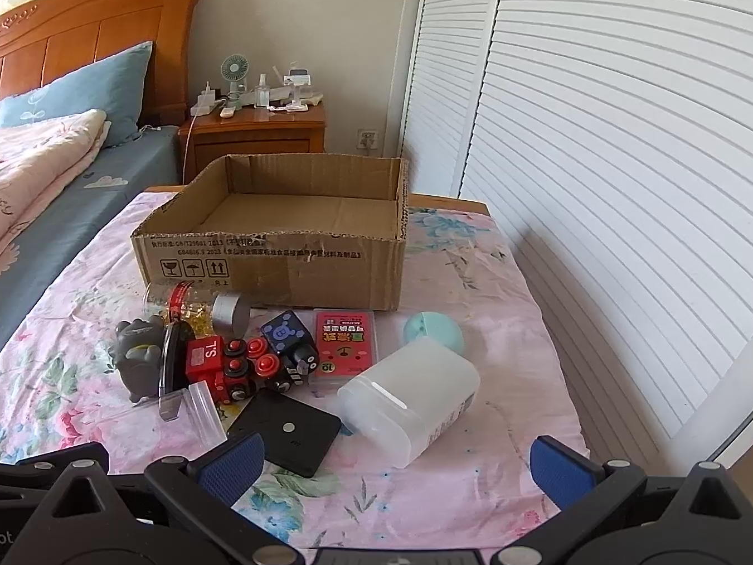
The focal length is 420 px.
### Hit the cardboard box at 237,238 from its left side, as seen in the image: would it move toward the picture's middle? Format: JSON
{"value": "yes"}

### If the cardboard box at 237,238 slid sideways at a constant speed, which way, left or right, would get it out of the photo later? Format: JSON
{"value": "right"}

